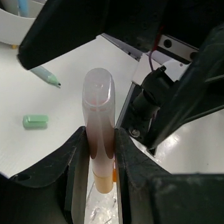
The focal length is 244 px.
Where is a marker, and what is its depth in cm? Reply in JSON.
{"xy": [99, 121], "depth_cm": 11.3}
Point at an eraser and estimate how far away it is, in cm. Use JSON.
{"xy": [35, 121], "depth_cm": 45.9}
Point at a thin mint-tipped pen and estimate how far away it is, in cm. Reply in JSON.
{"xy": [47, 76], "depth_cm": 55.1}
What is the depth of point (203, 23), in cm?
15.4
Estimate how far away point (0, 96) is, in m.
0.466
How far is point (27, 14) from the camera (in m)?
0.521
